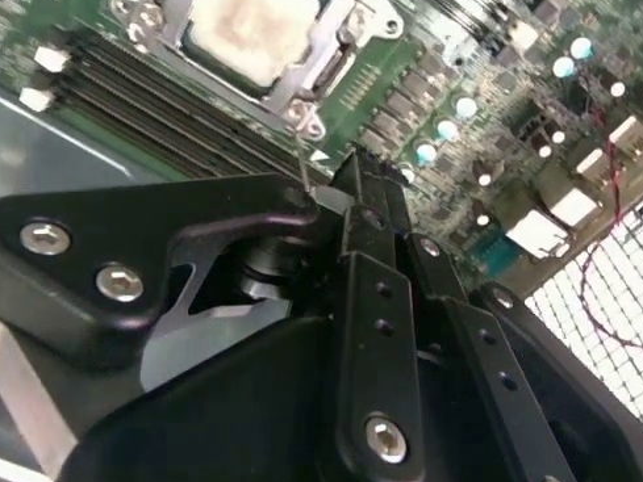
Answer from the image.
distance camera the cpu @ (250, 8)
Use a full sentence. The distance from the camera to the cpu @ (250, 8) is 196 mm.
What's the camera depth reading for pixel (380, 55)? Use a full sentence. Relative to the camera, pixel (380, 55) sits at a depth of 211 mm.
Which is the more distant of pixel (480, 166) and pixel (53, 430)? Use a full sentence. Of pixel (480, 166) and pixel (53, 430), the more remote from the camera is pixel (480, 166).
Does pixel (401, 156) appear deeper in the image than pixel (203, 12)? yes
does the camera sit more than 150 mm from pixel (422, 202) yes
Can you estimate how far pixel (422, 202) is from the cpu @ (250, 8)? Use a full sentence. The real-world distance between the cpu @ (250, 8) and pixel (422, 202) is approximately 118 mm.
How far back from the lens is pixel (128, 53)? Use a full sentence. Seen from the camera, pixel (128, 53) lies at a depth of 216 mm.
